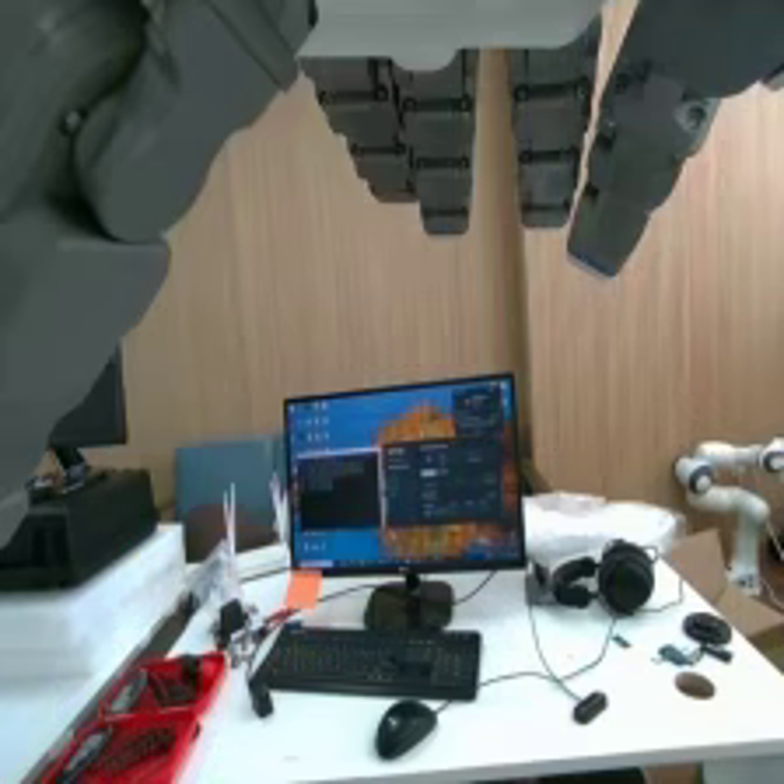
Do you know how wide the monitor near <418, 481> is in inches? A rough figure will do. 21 inches
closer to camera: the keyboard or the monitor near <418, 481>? The keyboard
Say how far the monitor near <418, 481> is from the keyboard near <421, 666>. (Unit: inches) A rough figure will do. 12 inches
